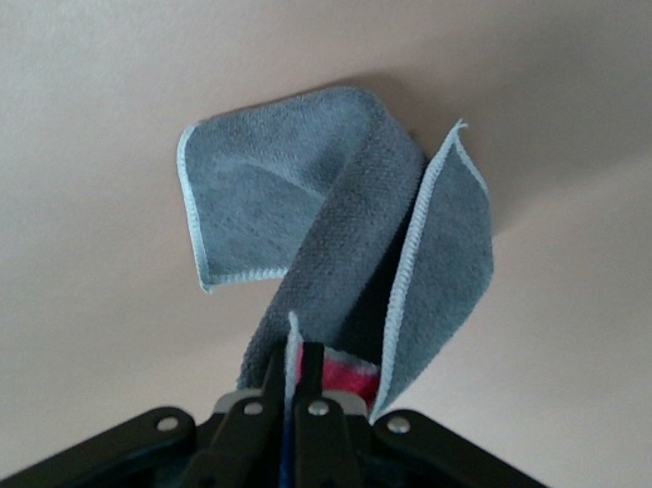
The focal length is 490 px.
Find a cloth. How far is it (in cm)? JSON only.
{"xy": [309, 189], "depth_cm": 24.4}
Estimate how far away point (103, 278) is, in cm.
27.9
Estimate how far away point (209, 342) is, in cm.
30.2
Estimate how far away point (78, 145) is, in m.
0.242
